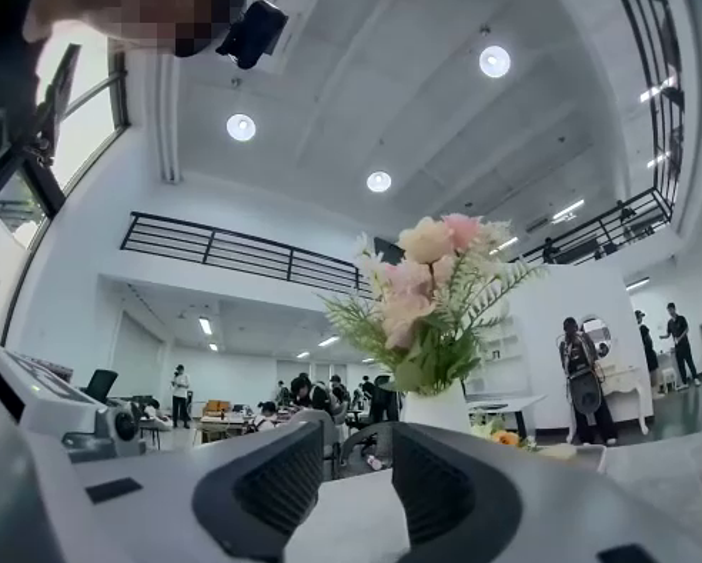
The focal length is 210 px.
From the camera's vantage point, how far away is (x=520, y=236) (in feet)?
16.812

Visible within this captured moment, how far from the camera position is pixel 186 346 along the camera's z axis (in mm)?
5186

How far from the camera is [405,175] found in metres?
4.304

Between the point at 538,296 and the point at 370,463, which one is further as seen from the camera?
the point at 538,296

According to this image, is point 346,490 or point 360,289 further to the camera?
point 360,289

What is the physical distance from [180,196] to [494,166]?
20.449 feet

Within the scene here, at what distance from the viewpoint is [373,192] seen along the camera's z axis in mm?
4694

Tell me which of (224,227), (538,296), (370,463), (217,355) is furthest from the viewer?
(217,355)

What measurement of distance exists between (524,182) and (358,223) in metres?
4.069

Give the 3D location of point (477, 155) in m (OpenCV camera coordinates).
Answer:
(2.543, -2.672, 3.819)

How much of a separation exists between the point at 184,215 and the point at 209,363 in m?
4.230

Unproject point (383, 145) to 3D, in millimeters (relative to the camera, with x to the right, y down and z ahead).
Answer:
(585, -2584, 3779)

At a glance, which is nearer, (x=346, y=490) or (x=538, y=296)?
(x=346, y=490)

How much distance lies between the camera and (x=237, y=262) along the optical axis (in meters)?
3.301

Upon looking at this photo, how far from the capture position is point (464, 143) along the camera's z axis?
12.033 ft

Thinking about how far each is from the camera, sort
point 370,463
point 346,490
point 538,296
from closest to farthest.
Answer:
point 346,490 → point 370,463 → point 538,296

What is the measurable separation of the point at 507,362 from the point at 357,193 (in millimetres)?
4281

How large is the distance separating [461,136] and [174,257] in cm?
543.0

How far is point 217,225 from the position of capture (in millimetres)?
3407

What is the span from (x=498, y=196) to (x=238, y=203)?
5.739 m

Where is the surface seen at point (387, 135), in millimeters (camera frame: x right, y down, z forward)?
(644, -2700, 3620)

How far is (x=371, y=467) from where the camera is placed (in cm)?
118.0

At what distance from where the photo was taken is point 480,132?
11.202 feet
